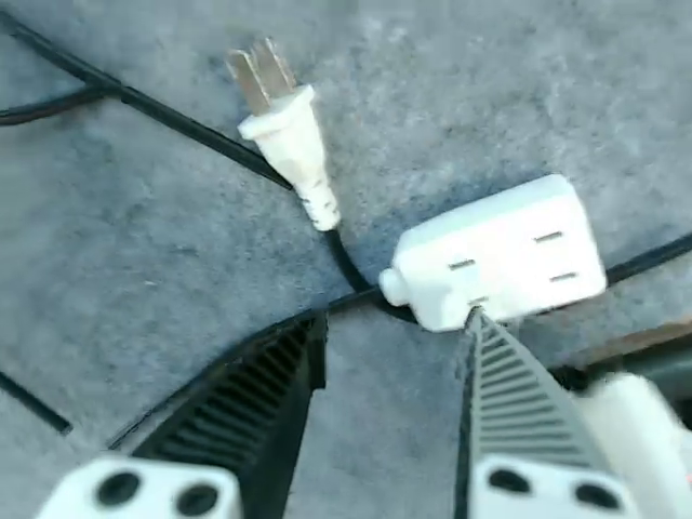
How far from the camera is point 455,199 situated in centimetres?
15.6

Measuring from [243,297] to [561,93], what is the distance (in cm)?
12.9

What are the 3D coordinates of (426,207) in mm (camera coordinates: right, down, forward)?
(26, -18, 159)

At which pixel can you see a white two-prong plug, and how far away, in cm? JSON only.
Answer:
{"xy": [283, 132], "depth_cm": 14.9}

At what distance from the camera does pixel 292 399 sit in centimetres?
10.7

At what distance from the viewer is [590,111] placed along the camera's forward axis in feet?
0.445

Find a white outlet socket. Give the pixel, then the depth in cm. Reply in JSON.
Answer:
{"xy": [496, 254], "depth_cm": 14.9}

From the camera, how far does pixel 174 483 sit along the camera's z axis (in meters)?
0.074

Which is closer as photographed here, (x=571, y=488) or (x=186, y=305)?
(x=571, y=488)

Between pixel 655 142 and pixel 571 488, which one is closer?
pixel 571 488

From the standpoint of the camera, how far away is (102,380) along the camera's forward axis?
0.226 meters

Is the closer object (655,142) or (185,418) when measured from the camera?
(185,418)

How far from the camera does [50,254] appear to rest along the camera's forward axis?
0.653 ft

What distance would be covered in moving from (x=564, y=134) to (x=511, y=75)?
0.023 meters

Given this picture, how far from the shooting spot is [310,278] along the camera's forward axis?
0.181m

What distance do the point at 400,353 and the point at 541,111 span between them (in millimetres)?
98

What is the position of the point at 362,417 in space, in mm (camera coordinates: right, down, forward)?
(7, 65, 205)

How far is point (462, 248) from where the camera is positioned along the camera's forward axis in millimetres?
150

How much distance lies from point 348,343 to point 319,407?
0.036 m
